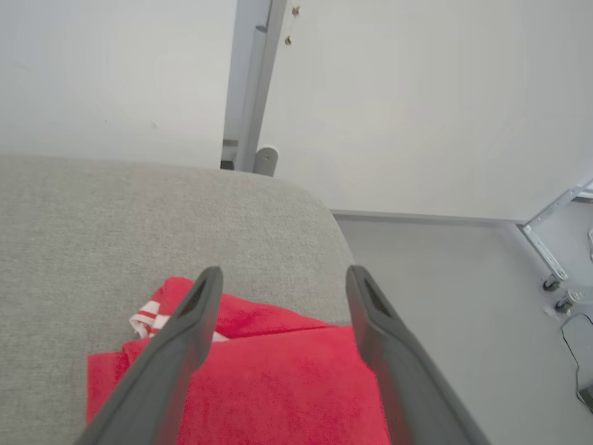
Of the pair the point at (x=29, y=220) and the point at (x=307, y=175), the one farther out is the point at (x=307, y=175).
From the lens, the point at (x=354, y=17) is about 18.9 inches away.
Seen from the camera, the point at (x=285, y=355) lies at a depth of 8.8 inches.
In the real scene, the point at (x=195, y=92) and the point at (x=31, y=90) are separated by 8.2 inches, point to point.
